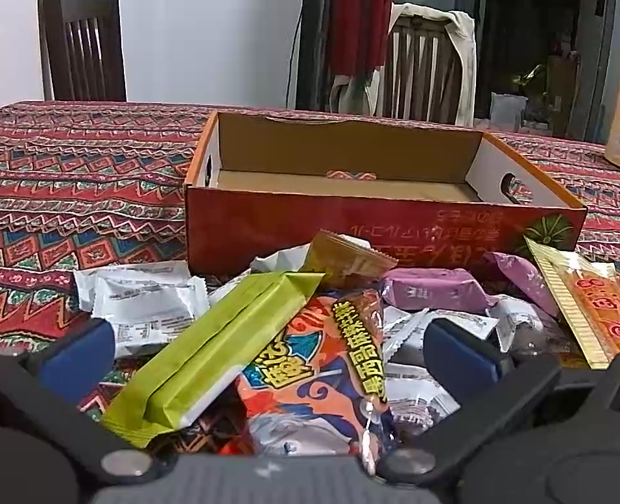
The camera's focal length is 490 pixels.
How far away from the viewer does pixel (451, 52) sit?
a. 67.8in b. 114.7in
a

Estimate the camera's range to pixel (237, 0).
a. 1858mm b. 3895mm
a

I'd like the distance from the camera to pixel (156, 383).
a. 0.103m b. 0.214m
b

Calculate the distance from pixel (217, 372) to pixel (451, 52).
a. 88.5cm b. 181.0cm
b

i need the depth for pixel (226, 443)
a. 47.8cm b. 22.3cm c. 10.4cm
b

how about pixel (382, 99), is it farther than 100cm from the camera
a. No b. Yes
b

